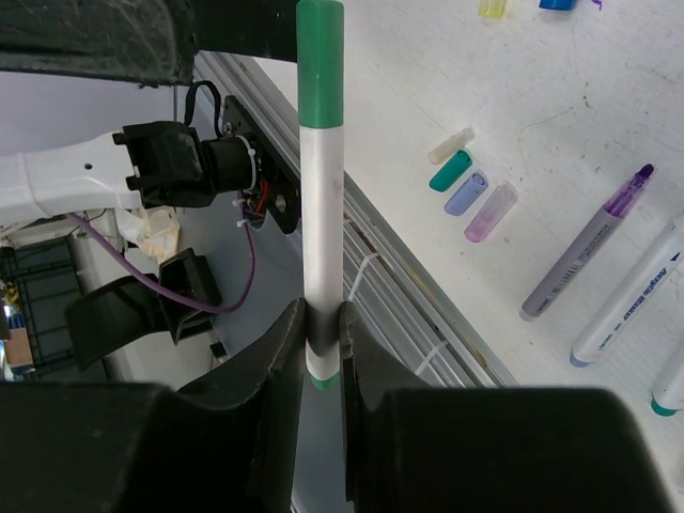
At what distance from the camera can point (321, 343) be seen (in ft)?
0.461

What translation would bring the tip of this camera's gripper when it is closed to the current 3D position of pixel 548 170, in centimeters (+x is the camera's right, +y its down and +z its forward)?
(11.9, -6.7, 7.7)

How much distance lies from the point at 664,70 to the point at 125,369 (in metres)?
2.584

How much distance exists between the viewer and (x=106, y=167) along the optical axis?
392mm

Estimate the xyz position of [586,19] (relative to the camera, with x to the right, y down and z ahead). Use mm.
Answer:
(115, -114, 195)

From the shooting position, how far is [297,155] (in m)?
0.447

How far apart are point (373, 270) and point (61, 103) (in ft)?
1.892

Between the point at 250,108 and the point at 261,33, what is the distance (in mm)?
405

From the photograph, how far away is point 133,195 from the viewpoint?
403 mm

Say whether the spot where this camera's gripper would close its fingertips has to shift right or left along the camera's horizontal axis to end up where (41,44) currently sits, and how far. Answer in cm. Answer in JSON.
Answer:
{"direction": "left", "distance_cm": 4.8}

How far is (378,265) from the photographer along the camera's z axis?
14.88 inches

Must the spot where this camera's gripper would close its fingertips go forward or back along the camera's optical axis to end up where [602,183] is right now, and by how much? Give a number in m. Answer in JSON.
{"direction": "forward", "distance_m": 0.057}

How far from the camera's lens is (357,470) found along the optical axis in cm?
6.4

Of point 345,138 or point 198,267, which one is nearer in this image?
point 345,138

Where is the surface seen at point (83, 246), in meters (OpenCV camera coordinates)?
(-1.623, -0.103, 2.606)

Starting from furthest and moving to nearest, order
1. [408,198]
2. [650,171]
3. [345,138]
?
[345,138] > [408,198] > [650,171]

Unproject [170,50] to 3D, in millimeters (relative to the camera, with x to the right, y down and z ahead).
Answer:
(-29, -36, 70)

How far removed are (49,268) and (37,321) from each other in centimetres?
34.1

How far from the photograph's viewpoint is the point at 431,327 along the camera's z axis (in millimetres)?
341

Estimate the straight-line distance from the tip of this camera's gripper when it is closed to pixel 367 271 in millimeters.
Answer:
244

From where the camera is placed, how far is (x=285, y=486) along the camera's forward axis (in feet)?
0.296

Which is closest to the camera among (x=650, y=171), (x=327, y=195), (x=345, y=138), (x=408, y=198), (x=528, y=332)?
(x=327, y=195)

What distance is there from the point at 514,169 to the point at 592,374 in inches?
4.90

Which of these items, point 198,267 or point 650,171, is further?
point 198,267

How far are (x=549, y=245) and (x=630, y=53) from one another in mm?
99

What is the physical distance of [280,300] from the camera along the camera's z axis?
1.840 feet

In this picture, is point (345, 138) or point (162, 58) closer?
point (162, 58)
